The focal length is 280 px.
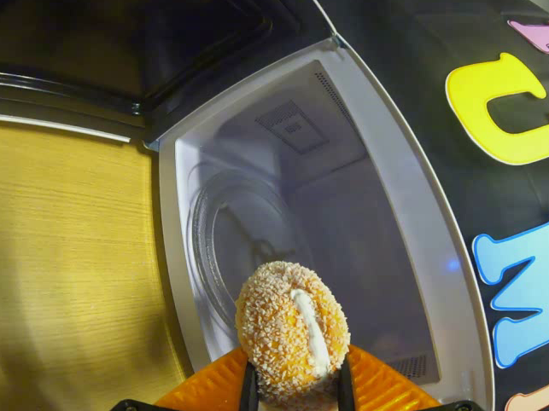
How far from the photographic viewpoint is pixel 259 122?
0.893ft

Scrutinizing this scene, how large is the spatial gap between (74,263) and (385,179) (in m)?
0.225

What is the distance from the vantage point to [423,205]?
0.412 ft

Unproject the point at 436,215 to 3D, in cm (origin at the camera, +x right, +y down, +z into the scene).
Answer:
(8.2, 0.4, 12.0)

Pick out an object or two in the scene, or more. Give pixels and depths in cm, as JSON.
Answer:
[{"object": "crumb-coated bun", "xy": [291, 338], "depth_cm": 10.8}]

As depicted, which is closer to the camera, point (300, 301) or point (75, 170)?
point (300, 301)

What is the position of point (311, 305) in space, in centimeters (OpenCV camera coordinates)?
(1.7, 5.3, 11.9)

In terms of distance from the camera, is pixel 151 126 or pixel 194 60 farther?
pixel 151 126

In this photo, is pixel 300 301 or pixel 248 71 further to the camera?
pixel 248 71

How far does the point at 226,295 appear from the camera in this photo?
0.220 metres

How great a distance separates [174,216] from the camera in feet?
0.747

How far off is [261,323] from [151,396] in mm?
152

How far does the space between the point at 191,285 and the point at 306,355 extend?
126mm

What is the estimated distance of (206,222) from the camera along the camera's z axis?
9.59 inches

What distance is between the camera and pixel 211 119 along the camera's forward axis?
9.58 inches

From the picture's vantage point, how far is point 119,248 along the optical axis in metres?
0.204

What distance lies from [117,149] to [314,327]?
25.5 centimetres

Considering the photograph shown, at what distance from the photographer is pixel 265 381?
0.327ft
